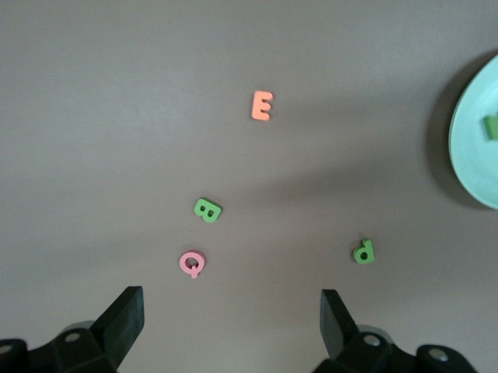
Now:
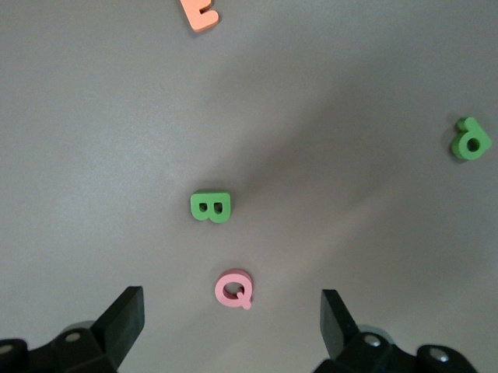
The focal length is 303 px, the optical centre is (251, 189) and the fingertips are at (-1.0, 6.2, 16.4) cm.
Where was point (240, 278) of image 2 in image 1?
[199, 258]
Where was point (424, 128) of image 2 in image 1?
[344, 233]
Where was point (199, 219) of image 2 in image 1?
[196, 213]
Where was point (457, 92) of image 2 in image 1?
[371, 223]
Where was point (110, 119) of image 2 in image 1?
[179, 135]
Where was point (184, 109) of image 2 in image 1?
[223, 152]
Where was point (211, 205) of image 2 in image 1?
[207, 210]
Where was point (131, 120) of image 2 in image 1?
[191, 141]
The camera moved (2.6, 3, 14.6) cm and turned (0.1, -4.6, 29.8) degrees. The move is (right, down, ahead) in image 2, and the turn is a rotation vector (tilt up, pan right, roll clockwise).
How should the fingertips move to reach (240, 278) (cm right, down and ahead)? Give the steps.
In image 1: (199, 258)
Lens distortion: small
Corrected for the turn = (199, 258) rotated by (-0.1, 4.6, -29.8) degrees = (264, 269)
Disparity in x = 264 − 240 = 24 px
Pixels from centre = 264 − 251 = 13 px
Depth = (focal length × move right − pixels from centre × move ahead) ÷ disparity = (303 × 2.6 − 13 × 14.6) ÷ 24 = (787.8 − 189.8) ÷ 24 = 598 ÷ 24 = 24.9 cm
Right of the camera = (x − centre x) × depth ÷ focal length = (240 − 251) × 24.9 ÷ 303 = -0.9 cm
Down from the camera = (y − centre y) × depth ÷ focal length = (278 − 189) × 24.9 ÷ 303 = 7.3 cm
Offset = (right, down, depth) − fingertips = (-0.9, 7.3, 24.9) − (-1.0, 6.2, 16.4) = (0.1, 1.1, 8.5) cm
Would the fingertips close on that exact spot? no
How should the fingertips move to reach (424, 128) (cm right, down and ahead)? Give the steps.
In image 1: (344, 233)
Lens distortion: small
Corrected for the turn = (344, 233) rotated by (-0.1, 4.6, -29.8) degrees = (380, 175)
Disparity in y = 175 − 128 = 47 px
Pixels from centre = 175 − 189 = -14 px
Depth = (focal length × move down − pixels from centre × move ahead) ÷ disparity = (303 × 3 − (-14) × 14.6) ÷ 47 = (909 − (-204.4)) ÷ 47 = 1113.4 ÷ 47 = 23.7 cm
Right of the camera = (x − centre x) × depth ÷ focal length = (424 − 251) × 23.7 ÷ 303 = 13.5 cm
Down from the camera = (y − centre y) × depth ÷ focal length = (128 − 189) × 23.7 ÷ 303 = -4.8 cm
Offset = (right, down, depth) − fingertips = (13.5, -4.8, 23.7) − (-1.0, 6.2, 16.4) = (14.5, -11.0, 7.3) cm
Would the fingertips close on that exact spot? no
